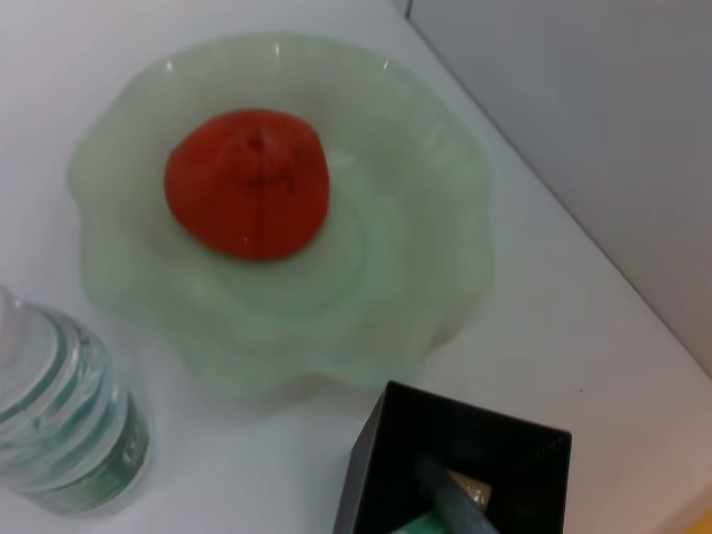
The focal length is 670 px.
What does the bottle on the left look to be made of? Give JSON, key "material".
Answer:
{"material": "clear plastic"}
How far is the spot at pixel (666, 422) from me, looking through this camera?
Answer:
Somewhere near 378 mm.
What's the depth of the plate @ (424, 223) in this frame?
Answer:
It's 400 mm away.
depth from camera for the bottle @ (68, 422)
Answer:
Approximately 224 mm.
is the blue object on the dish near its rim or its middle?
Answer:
The object on the dish is red, not blue, and it sits left of and above the middle.
distance camera the spot at pixel (47, 139)
Answer:
Approximately 407 mm.
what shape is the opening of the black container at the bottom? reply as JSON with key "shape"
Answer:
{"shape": "square"}
